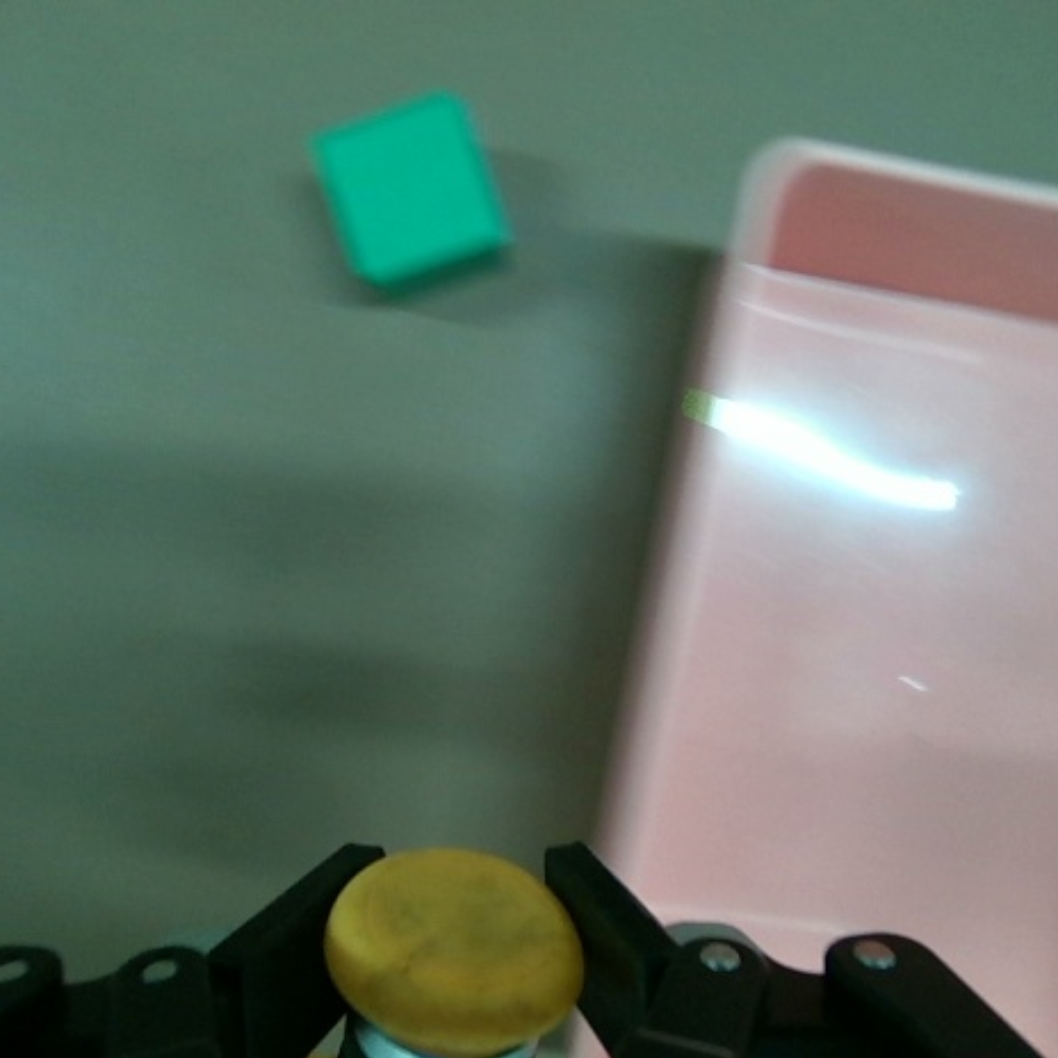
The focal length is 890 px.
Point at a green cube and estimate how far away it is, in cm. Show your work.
Pixel: (407, 172)
Endpoints: (381, 111), (438, 273)
Span in pixels = √((438 − 381)² + (273 − 111)²) = 172 px
True span ≈ 5.2 cm
Depth = focal length × true span / span in pixels = 890 × 5.2 / 172 = 26.9 cm
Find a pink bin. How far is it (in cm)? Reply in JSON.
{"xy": [938, 707], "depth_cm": 35.3}
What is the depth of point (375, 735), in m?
0.354
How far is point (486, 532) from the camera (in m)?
0.345
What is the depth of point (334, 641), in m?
0.350
